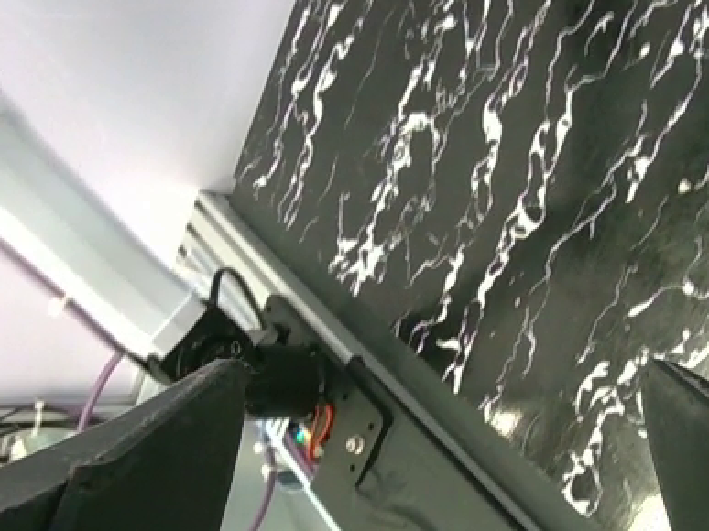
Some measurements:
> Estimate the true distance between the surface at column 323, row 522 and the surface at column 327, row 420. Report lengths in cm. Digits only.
8.8
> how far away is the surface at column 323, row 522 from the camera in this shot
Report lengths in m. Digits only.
0.602
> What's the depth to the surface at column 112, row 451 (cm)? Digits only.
9.9
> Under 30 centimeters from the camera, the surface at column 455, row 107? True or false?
False.
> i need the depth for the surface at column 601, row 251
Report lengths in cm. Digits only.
42.2
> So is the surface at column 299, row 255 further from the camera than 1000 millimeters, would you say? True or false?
False.
